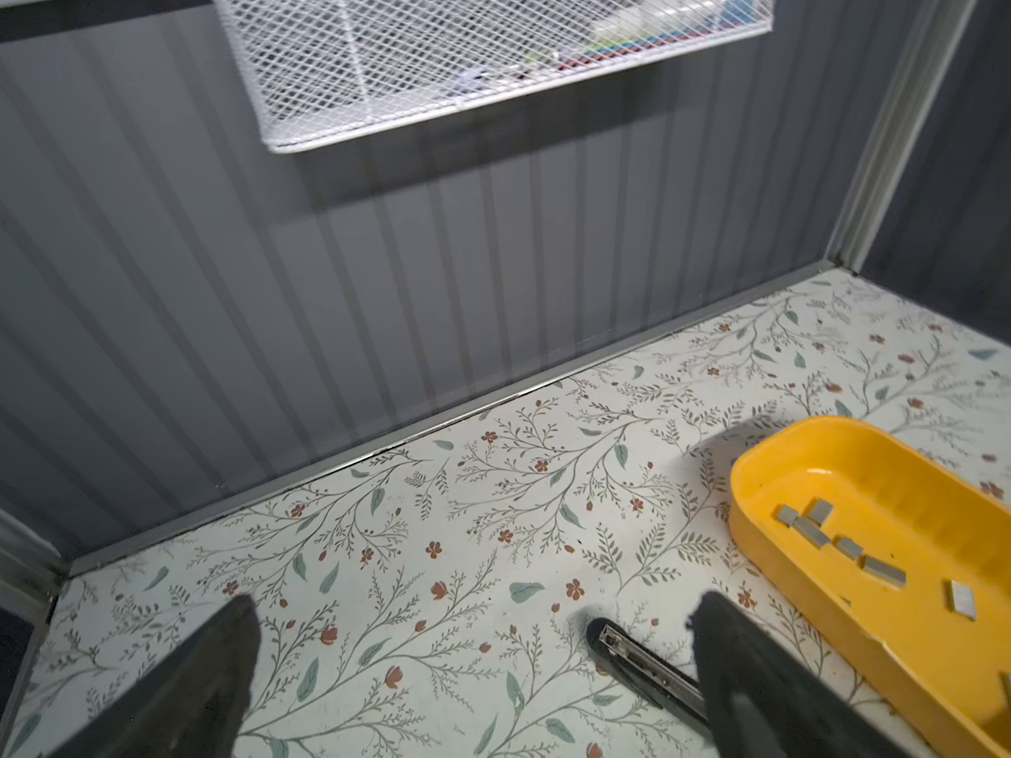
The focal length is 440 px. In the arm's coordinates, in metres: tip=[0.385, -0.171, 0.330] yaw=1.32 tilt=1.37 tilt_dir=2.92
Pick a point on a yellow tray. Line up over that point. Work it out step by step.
Yellow tray: at (931, 658)
Where the gripper would land: below the image
Offset right in the image ≈ 0.296 m
Offset up in the image ≈ 0.084 m
Image right, in the arm's axes = (cos(yaw), sin(yaw)) = (cos(1.32), sin(1.32)) = (0.248, 0.969)
Image up, in the arm's axes = (-sin(yaw), cos(yaw)) = (-0.969, 0.248)
Move = offset right · image right + offset up · image up = 0.296 · (0.248, 0.969) + 0.084 · (-0.969, 0.248) = (-0.008, 0.308) m
Target = tip + move = (0.385, -0.171) + (-0.008, 0.308) = (0.377, 0.137) m
Length of the move = √((-0.008)² + 0.308²) = 0.308 m
Lined up already (within 0.02 m)? 0.308 ≥ 0.02, so no
